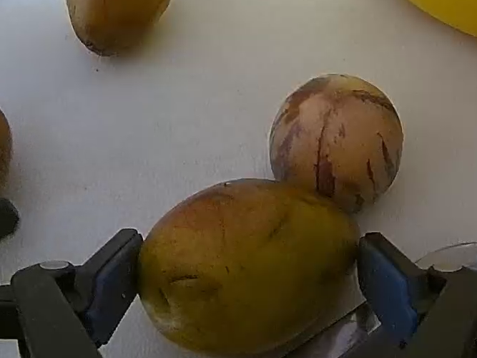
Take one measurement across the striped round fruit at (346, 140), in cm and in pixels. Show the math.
True size ≈ 4.5 cm
Endpoints: (279, 110), (399, 165)
Apparent size = √((399 - 279)² + (165 - 110)²) = 132 px
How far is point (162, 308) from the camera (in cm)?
12.6
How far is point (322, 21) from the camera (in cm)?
26.3
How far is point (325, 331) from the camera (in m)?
0.155
